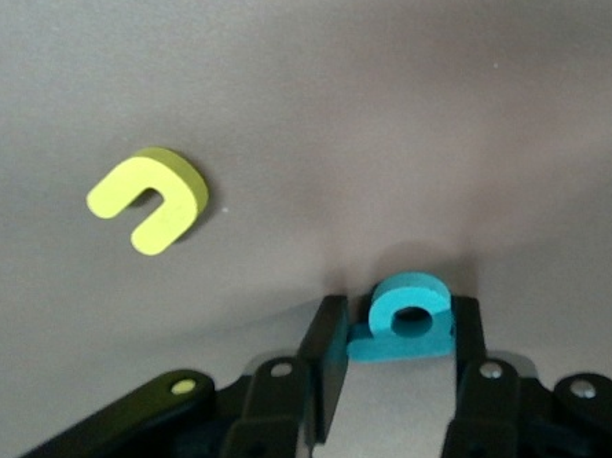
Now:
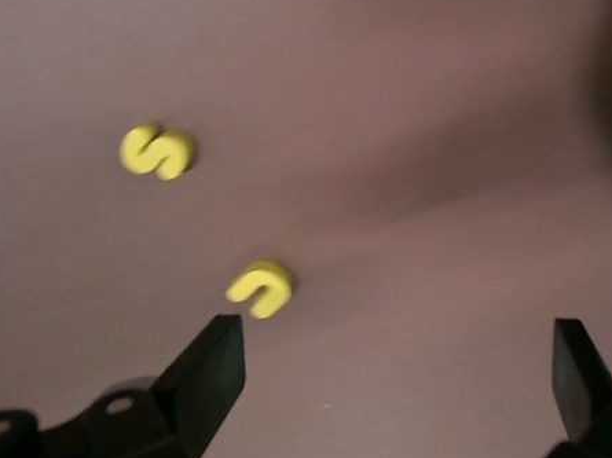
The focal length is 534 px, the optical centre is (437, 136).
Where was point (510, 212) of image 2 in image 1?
[611, 89]
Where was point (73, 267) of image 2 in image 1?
out of view
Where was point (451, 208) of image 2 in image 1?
[504, 70]
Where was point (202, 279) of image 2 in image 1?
[50, 176]
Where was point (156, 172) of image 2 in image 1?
out of view
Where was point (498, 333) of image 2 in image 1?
[566, 325]
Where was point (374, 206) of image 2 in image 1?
[363, 54]
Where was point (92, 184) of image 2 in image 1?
out of view
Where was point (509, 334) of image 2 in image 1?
[585, 329]
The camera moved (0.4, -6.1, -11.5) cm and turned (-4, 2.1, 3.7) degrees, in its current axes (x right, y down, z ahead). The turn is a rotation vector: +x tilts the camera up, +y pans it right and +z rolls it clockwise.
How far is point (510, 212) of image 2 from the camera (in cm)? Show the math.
In image 1: (611, 89)
Lens distortion: small
With the camera's turn undone = (611, 89) rotated by (4, -2.1, -3.7) degrees = (587, 41)
Parallax in y = 41 - 212 = -171 px
Pixels from centre = 41 - 136 = -95 px
Depth = (focal length × move down - pixels from centre × move ahead) / parallax = (534 × (-6.1) - (-95) × (-11.5)) / (-171) = (-3257.4 - 1092.5) / (-171) = -4349.9 / (-171) = 25.4 cm
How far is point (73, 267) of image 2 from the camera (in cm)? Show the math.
In image 1: out of view, so can't triangulate
Depth by eye ≈ 24.4 cm
